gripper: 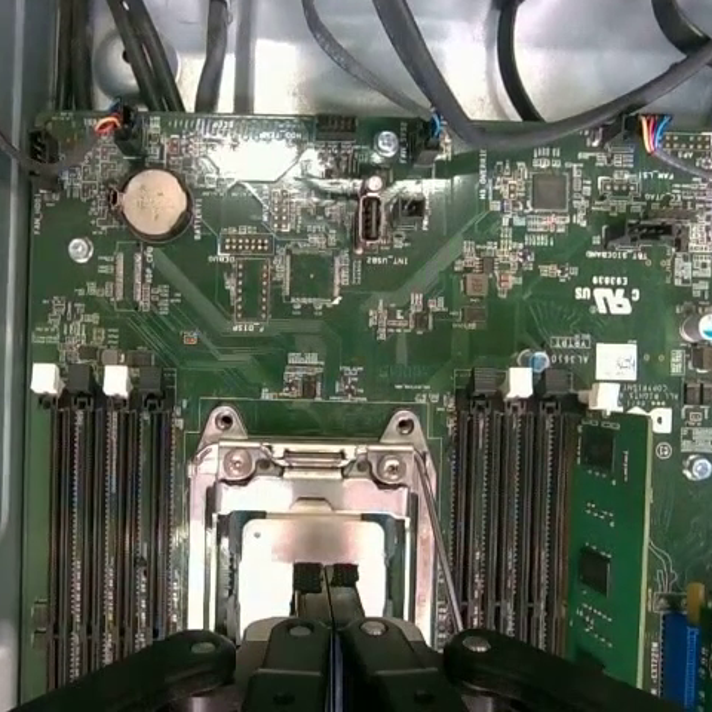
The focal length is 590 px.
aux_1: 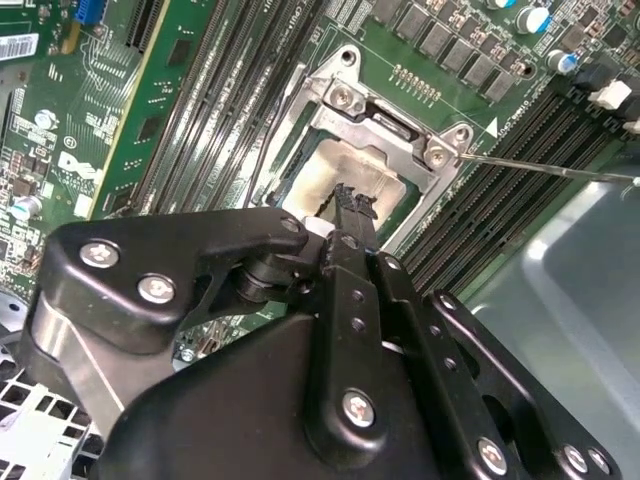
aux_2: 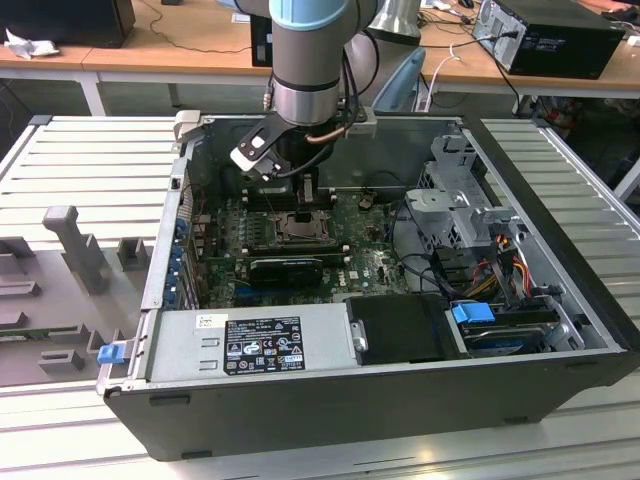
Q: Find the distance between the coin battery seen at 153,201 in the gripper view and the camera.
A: 17.7 cm
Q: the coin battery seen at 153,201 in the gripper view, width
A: 2.1 cm
